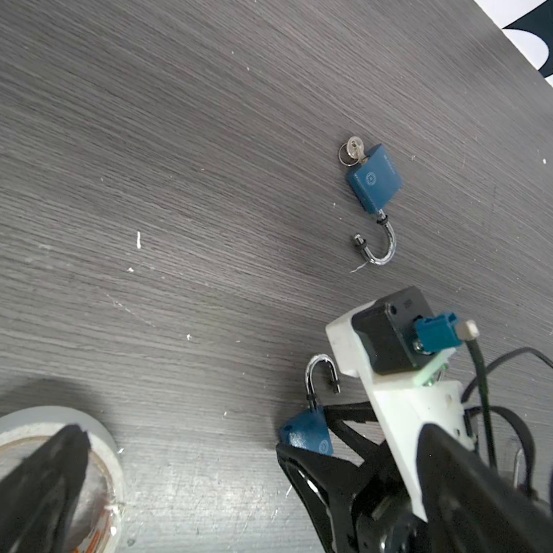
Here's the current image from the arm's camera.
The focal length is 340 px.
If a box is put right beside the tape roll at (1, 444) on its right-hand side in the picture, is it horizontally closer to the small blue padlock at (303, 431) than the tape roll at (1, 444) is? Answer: yes
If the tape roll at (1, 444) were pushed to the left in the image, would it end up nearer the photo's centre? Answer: no
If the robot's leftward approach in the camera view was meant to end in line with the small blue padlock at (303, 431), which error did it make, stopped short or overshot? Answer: overshot
